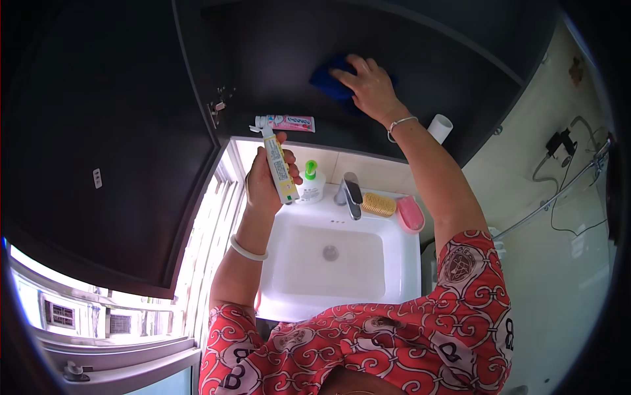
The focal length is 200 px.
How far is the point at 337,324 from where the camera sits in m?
0.297

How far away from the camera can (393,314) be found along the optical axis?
0.248 metres

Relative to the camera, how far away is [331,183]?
28.48 inches

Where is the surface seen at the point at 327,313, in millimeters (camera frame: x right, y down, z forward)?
(38, 312, 463)

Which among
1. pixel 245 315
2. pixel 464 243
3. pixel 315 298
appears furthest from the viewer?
pixel 315 298

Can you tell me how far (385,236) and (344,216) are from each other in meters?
0.179

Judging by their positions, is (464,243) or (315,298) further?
(315,298)

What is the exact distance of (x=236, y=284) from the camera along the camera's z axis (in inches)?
11.91

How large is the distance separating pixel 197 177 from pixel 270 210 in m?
0.166

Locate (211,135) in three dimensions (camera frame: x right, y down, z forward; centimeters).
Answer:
(-20.2, -11.7, 35.8)

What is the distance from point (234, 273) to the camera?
0.994 ft

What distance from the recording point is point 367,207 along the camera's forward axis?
0.658 meters

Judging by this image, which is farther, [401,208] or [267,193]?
[401,208]

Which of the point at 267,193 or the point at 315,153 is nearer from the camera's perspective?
the point at 267,193

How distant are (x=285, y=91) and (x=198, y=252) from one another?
1.951 ft

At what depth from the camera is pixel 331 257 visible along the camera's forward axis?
0.714 m

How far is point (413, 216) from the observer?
2.120 feet

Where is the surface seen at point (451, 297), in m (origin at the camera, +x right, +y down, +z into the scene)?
(0.175, 0.131, 0.187)

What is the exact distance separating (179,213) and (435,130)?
0.558 metres

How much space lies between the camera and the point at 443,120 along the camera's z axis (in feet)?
1.223

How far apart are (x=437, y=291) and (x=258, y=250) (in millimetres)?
299

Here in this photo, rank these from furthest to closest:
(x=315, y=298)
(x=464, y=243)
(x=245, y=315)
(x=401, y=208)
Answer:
(x=401, y=208)
(x=315, y=298)
(x=245, y=315)
(x=464, y=243)

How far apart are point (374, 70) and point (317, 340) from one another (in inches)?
17.95
